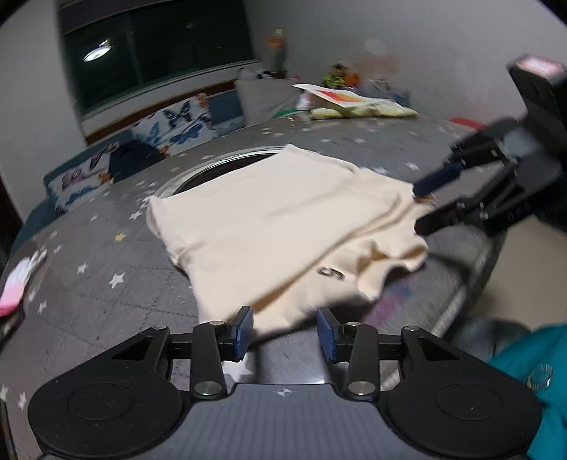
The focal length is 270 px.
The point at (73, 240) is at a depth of 37 centimeters.
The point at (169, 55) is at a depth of 198 centimeters.
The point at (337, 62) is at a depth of 178 centimeters.
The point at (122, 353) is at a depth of 7 centimeters.
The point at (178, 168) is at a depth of 53 centimeters.
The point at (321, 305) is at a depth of 18 centimeters.
